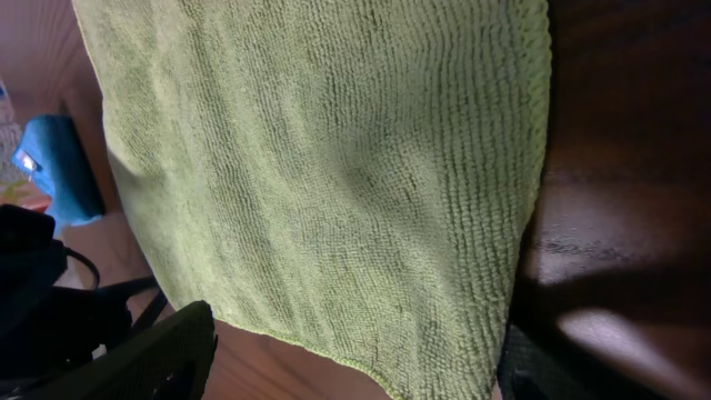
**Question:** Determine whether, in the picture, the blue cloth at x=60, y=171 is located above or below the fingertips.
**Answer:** above

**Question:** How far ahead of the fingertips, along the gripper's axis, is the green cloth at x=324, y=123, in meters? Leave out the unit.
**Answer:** 0.039

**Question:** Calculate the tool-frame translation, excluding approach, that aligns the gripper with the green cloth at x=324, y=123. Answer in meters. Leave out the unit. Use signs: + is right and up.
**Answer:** [-0.009, 0.046]

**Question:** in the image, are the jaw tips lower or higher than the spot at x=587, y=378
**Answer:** higher

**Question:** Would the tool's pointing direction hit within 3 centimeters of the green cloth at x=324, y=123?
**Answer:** no

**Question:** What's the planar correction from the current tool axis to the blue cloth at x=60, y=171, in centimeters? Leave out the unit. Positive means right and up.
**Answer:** [-30.7, -5.8]

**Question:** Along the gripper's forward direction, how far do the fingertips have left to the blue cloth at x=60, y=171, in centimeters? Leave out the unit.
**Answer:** 27.7

